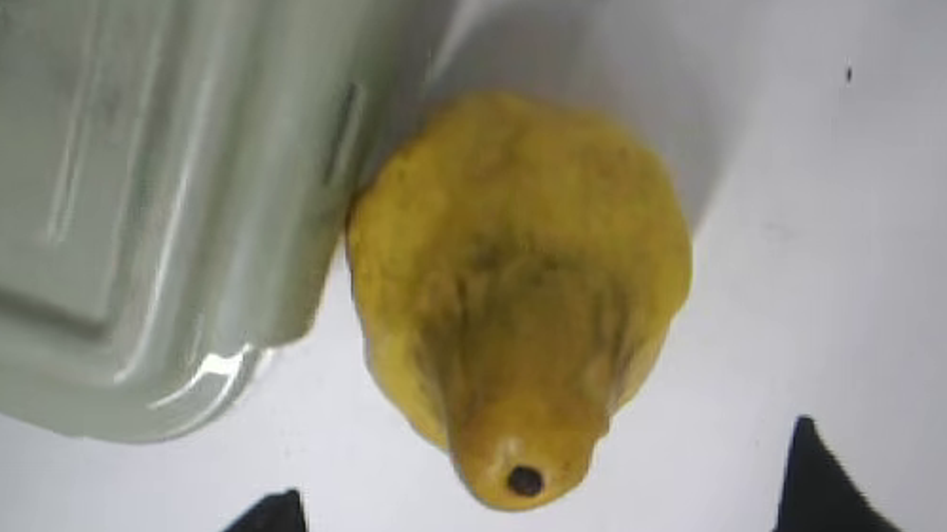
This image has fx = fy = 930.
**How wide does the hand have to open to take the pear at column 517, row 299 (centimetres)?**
6.5cm

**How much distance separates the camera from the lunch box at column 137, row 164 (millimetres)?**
158mm

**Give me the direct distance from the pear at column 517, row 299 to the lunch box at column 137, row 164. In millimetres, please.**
68mm

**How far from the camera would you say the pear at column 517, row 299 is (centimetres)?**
15.5cm

